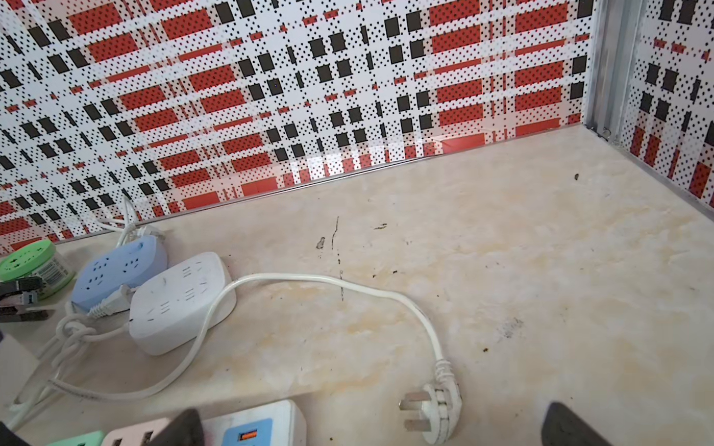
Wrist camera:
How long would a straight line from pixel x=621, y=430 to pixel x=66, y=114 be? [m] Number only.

0.761

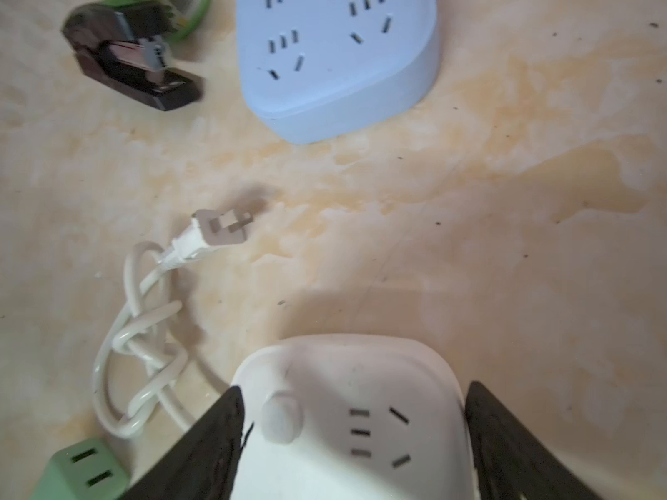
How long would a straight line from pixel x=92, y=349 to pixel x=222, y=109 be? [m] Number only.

0.181

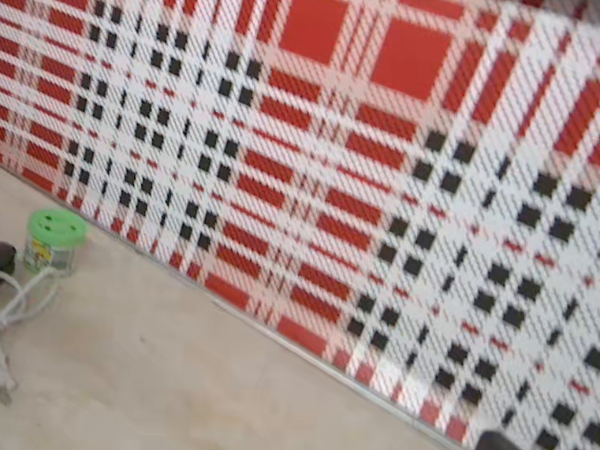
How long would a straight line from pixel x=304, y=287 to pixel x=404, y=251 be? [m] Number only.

0.133

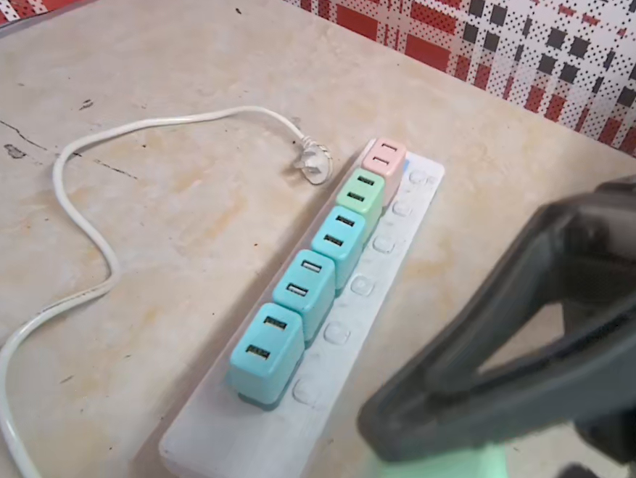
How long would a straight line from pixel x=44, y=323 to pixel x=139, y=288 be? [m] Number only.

0.058

